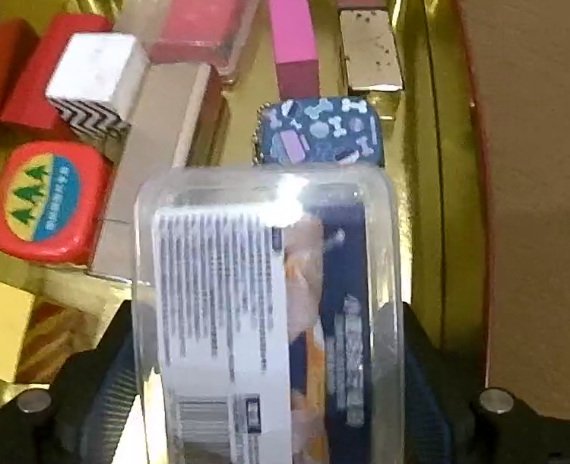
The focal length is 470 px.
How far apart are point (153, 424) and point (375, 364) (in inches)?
1.95

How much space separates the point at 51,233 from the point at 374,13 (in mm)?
151

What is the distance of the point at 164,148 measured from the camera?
160mm

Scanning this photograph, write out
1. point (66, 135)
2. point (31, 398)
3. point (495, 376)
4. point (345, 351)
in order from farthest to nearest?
1. point (66, 135)
2. point (495, 376)
3. point (345, 351)
4. point (31, 398)

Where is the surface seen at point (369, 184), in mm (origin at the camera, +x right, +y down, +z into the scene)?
(19, -10, 102)

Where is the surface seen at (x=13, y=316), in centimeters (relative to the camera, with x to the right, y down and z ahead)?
(-8.8, 3.0, 13.4)

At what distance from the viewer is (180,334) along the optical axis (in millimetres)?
97

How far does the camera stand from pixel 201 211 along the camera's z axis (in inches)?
3.97

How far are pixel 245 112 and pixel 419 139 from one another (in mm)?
67

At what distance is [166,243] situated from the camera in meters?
0.100

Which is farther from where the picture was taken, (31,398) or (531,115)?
(531,115)

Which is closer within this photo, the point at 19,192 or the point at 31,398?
the point at 31,398

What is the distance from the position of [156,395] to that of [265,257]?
39mm

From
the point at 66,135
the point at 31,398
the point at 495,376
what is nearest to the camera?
the point at 31,398

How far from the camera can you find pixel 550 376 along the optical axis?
0.458 ft

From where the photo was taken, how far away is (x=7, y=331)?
13.2cm

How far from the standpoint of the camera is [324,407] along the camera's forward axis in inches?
3.76

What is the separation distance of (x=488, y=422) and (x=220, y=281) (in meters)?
0.062

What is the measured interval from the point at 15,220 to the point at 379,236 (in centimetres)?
13.5

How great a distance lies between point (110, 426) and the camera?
0.280 ft

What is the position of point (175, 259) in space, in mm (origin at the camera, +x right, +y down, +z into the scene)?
(-23, 6, 99)

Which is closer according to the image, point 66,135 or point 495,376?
point 495,376

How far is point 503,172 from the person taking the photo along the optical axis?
0.161 m
